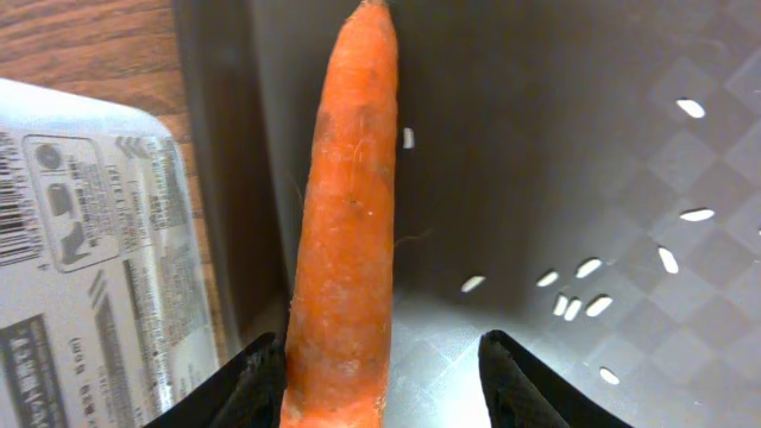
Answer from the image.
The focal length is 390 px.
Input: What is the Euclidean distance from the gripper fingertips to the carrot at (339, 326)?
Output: around 1.6 cm
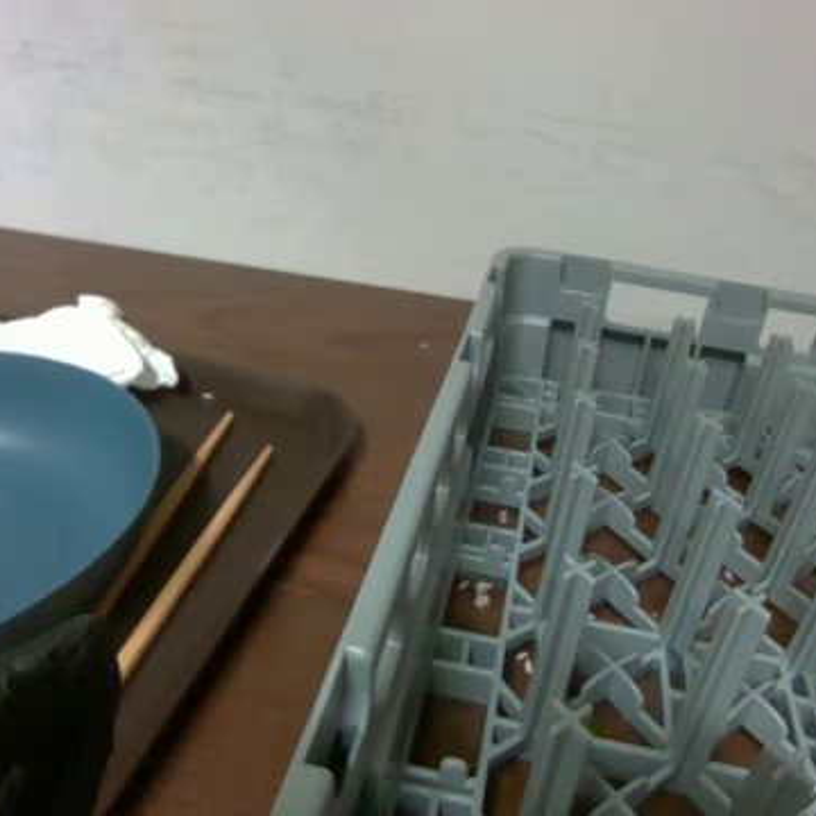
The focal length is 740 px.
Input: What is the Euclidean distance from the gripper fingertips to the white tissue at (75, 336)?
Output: around 40.7 cm
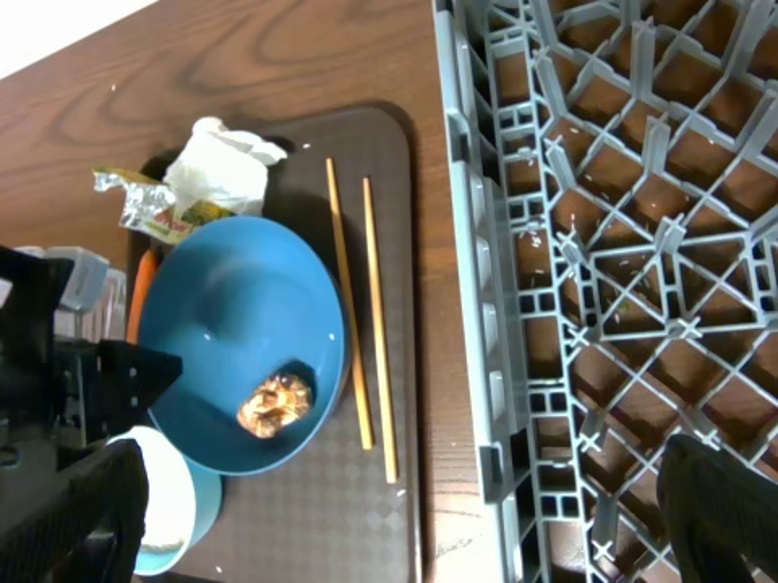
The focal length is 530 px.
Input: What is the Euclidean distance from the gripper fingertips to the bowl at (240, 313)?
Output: around 40.2 cm
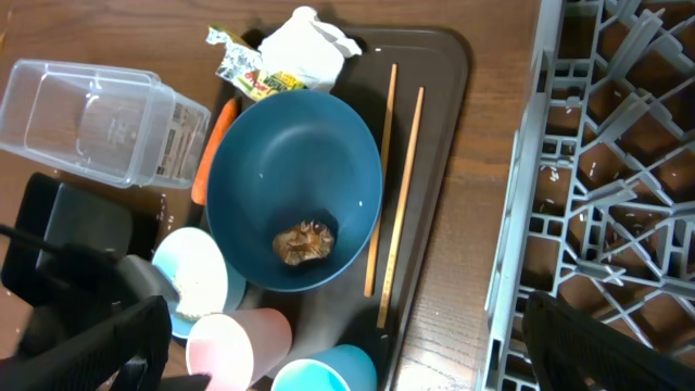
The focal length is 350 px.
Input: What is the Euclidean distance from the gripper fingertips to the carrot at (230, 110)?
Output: around 39.7 cm
